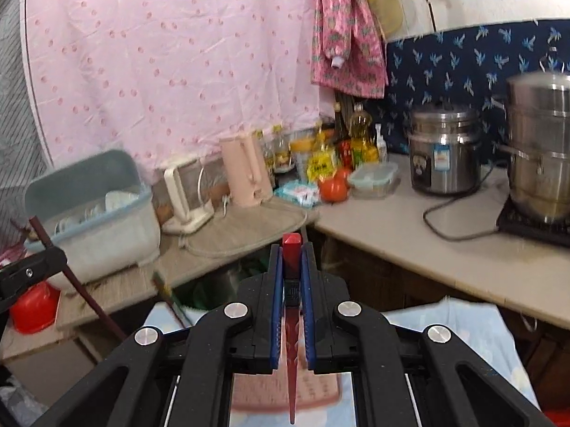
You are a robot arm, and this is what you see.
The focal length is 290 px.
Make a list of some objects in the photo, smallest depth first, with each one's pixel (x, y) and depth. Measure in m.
- silver rice cooker: [445, 139], 0.751 m
- plastic dish rack box: [98, 209], 0.755 m
- clear plastic container: [374, 180], 0.909 m
- red tomato: [333, 189], 0.949 m
- pink electric kettle: [247, 175], 0.962 m
- cooking oil bottle: [360, 121], 1.068 m
- clear plastic container: [301, 149], 1.111 m
- cooking oil bottle: [281, 151], 1.191 m

